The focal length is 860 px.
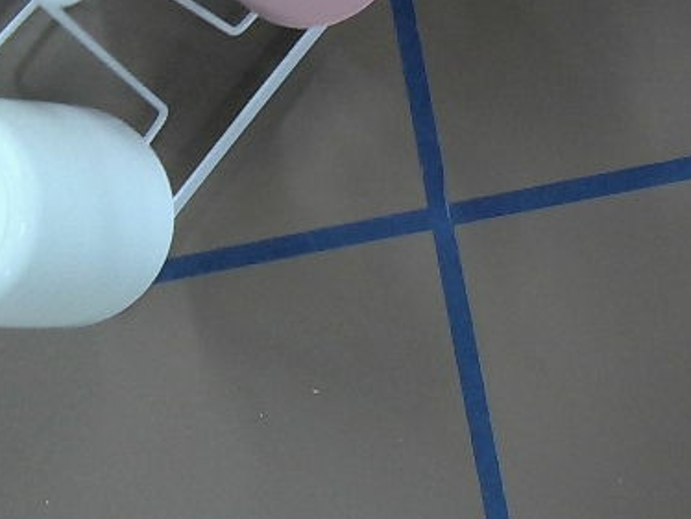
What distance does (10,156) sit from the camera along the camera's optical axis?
22.9 centimetres

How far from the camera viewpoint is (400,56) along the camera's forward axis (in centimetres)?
37.3

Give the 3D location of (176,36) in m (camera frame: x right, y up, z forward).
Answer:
(-0.074, 0.099, 0.384)

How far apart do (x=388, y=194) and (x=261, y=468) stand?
13.1 centimetres

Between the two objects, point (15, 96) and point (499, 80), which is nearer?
point (499, 80)

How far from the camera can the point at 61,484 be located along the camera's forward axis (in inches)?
15.52

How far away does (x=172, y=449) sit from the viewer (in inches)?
15.26

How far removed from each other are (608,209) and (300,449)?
169mm

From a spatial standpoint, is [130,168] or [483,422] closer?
[130,168]

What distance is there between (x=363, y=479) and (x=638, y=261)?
15.1cm

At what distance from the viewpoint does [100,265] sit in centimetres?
26.5

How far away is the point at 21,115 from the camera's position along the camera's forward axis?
0.236 meters

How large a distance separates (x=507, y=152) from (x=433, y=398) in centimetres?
11.1

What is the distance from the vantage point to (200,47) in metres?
0.383

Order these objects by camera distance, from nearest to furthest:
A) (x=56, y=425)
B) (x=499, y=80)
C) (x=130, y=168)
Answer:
(x=130, y=168) → (x=499, y=80) → (x=56, y=425)

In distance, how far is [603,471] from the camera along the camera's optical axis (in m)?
0.362

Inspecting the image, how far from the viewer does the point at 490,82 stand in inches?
14.46

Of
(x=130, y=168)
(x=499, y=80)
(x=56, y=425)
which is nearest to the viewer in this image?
(x=130, y=168)

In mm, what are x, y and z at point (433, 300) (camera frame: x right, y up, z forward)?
(38, -18, 372)

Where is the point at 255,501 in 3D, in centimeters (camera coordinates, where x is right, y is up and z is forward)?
(-3.8, -10.5, 38.3)

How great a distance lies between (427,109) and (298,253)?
0.085 m

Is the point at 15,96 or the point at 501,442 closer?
the point at 501,442

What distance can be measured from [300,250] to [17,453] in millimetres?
153
